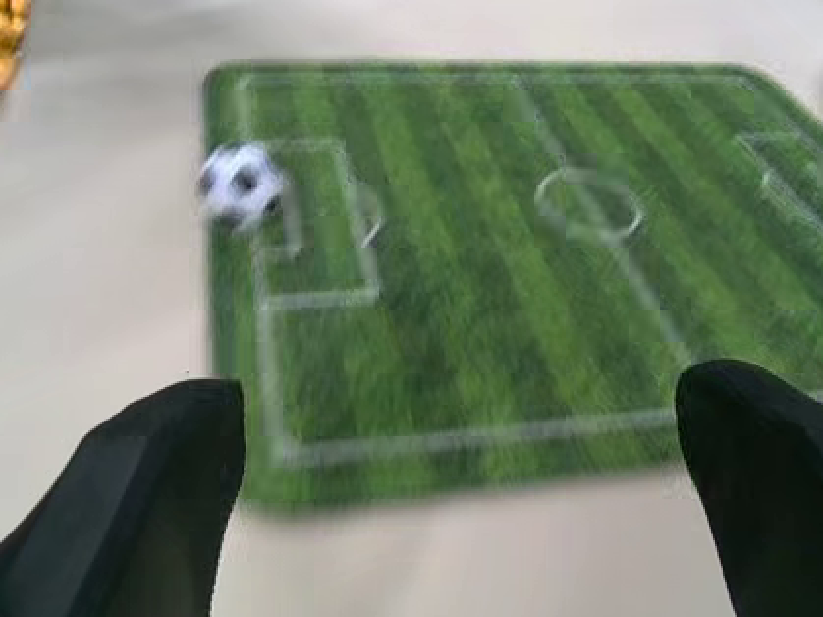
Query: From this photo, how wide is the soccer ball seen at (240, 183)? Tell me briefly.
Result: Something like 2.2 cm.
